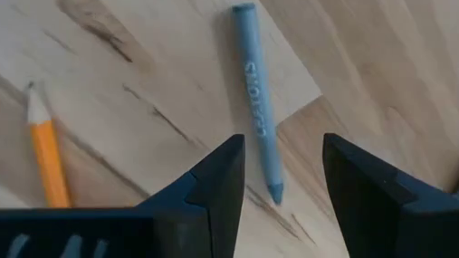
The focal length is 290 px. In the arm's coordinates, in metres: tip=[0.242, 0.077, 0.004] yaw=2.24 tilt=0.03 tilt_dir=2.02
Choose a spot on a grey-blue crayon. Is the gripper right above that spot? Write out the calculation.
Grey-blue crayon: pixel (259, 100)
Spot straight below the gripper: (284, 127)
Error right in the picture: about -0.010 m
Error up in the picture: about 0.014 m
Picture right, in the arm's axes = (cos(yaw), sin(yaw)) = (cos(2.24), sin(2.24)) = (-0.620, 0.784)
Picture up, in the arm's axes = (-sin(yaw), cos(yaw)) = (-0.784, -0.620)
Move = error right * picture right + error up * picture up = -0.010 * (-0.620, 0.784) + 0.014 * (-0.784, -0.620) = (-0.005, -0.017) m
Target = tip + move = (0.242, 0.077) + (-0.005, -0.017) = (0.237, 0.060) m
Length of the move = sqrt((-0.005)^2 + (-0.017)^2) = 0.018 m
Lined up (within 0.02 m)? 0.018 < 0.02, so yes
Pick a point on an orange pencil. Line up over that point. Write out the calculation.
Orange pencil: pixel (47, 149)
Spot straight below the gripper: (284, 127)
Error right in the picture: about -0.094 m
Error up in the picture: about -0.004 m
Picture right, in the arm's axes = (cos(yaw), sin(yaw)) = (cos(2.24), sin(2.24)) = (-0.620, 0.784)
Picture up, in the arm's axes = (-sin(yaw), cos(yaw)) = (-0.784, -0.620)
Move = error right * picture right + error up * picture up = -0.094 * (-0.620, 0.784) + (-0.004) * (-0.784, -0.620) = (0.061, -0.071) m
Target = tip + move = (0.242, 0.077) + (0.061, -0.071) = (0.303, 0.006) m
Length of the move = sqrt(0.061^2 + (-0.071)^2) = 0.094 m
Lined up already (within 0.02 m)? 0.094 >= 0.02, so no
